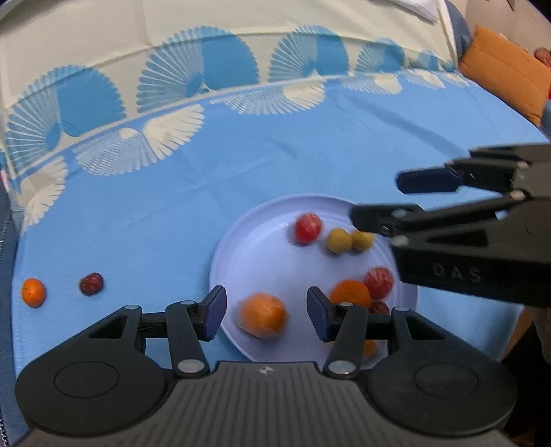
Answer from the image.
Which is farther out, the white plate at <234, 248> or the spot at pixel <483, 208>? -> That would be the white plate at <234, 248>.
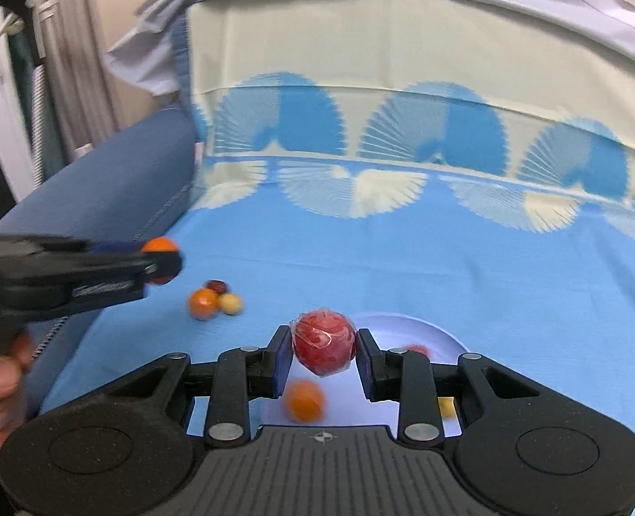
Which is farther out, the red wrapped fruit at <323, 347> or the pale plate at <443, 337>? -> That would be the pale plate.
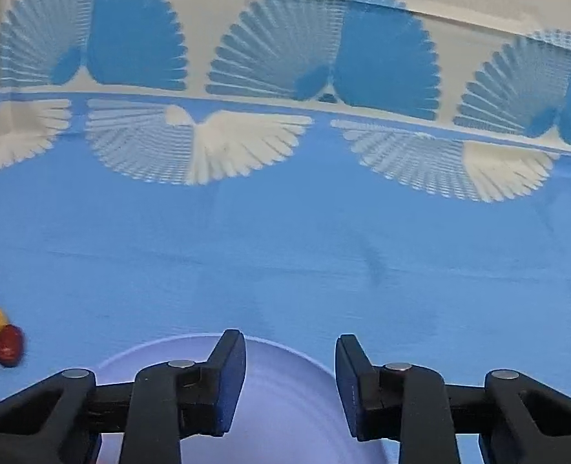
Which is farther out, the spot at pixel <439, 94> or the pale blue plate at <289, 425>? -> That would be the spot at pixel <439, 94>.
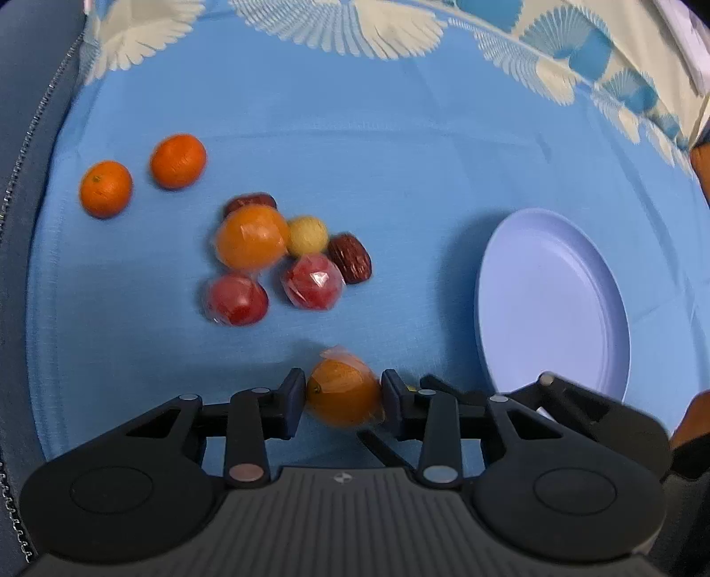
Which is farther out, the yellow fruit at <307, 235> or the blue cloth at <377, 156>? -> That would be the blue cloth.
